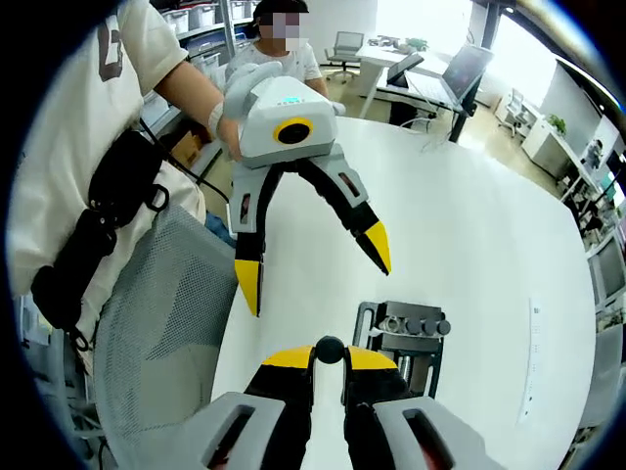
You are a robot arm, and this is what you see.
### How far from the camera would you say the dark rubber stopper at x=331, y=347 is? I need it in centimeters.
Looks like 12.0 cm.

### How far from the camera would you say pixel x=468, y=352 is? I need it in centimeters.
Looks like 24.2 cm.

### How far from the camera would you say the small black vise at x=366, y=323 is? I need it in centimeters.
Looks like 27.2 cm.

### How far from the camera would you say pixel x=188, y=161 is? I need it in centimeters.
Looks like 125.3 cm.

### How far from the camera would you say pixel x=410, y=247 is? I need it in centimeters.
Looks like 32.7 cm.

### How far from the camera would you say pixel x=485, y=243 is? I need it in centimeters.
Looks like 33.0 cm.

